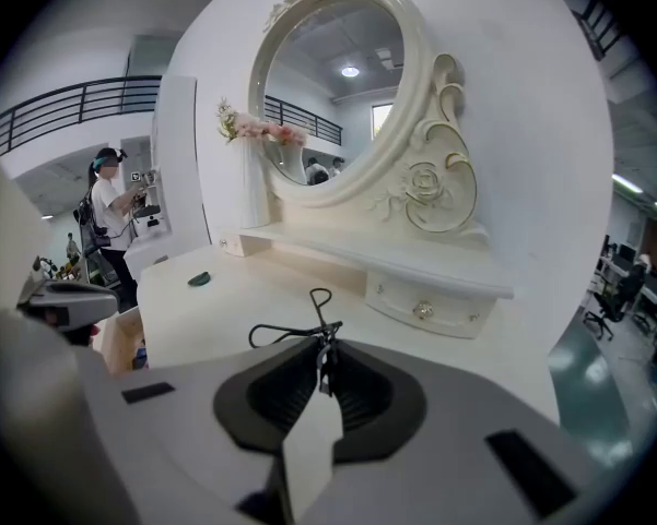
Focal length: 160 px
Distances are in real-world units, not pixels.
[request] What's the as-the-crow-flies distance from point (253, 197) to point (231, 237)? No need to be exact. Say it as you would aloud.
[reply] Sixteen centimetres.
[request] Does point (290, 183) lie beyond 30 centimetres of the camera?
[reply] Yep.
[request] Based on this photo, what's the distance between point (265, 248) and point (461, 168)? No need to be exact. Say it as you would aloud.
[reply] Fifty-three centimetres.
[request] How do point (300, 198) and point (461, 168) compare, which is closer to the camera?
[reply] Point (461, 168).
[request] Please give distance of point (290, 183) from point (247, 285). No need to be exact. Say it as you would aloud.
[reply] Twenty-seven centimetres.
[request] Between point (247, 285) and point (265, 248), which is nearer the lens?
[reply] Point (247, 285).
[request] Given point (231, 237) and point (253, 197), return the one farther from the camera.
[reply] Point (231, 237).
